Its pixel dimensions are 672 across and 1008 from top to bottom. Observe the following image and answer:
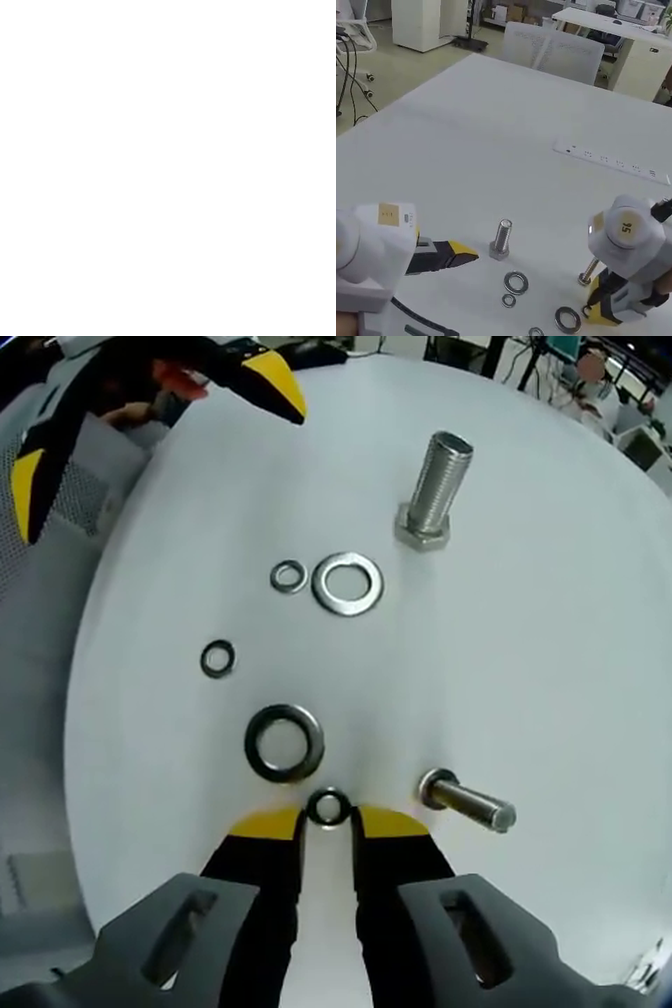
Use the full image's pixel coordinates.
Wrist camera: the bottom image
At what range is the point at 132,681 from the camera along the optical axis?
13.2cm

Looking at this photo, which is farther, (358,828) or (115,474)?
(115,474)

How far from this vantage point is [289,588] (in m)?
0.14

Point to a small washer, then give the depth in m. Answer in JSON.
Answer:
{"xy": [330, 808], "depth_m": 0.121}

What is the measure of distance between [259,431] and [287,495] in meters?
0.09

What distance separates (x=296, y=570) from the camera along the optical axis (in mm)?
145

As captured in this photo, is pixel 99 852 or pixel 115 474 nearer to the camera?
pixel 99 852

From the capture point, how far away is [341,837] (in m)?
0.12

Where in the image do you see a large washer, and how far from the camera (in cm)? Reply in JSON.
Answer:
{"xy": [287, 742], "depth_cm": 12.6}

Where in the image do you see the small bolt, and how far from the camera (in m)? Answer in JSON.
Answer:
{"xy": [469, 803], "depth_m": 0.083}

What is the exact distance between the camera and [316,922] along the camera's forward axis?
0.356 ft

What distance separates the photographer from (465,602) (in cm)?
14.3

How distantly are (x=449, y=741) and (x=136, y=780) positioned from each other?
15.8 cm

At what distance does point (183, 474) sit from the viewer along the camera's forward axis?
0.540 feet

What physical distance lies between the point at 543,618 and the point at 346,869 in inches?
6.79

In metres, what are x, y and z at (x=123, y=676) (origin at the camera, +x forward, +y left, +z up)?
(0.133, 0.116, -0.002)

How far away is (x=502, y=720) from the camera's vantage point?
13.1cm

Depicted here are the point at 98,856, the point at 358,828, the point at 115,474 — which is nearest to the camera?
the point at 358,828

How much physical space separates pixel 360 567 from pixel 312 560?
0.082 ft

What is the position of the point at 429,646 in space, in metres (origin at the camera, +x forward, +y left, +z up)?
(0.138, -0.045, 0.012)
